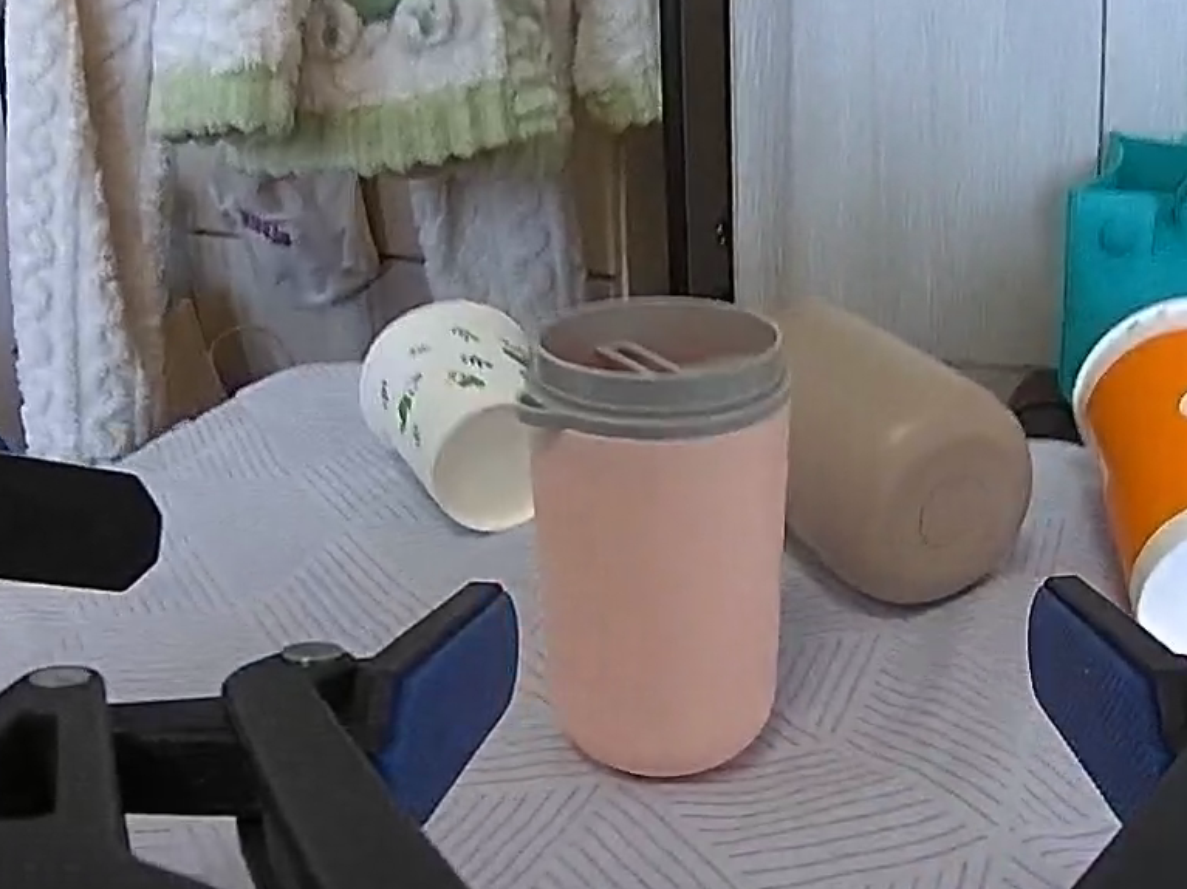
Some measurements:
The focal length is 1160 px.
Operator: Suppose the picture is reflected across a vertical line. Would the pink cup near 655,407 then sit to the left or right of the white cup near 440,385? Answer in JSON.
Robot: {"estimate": "left"}
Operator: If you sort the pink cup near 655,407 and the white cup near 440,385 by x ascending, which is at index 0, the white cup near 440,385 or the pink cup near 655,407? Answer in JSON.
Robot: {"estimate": "the white cup"}
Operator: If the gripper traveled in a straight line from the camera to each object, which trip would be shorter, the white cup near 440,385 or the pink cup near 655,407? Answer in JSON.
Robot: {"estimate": "the pink cup"}
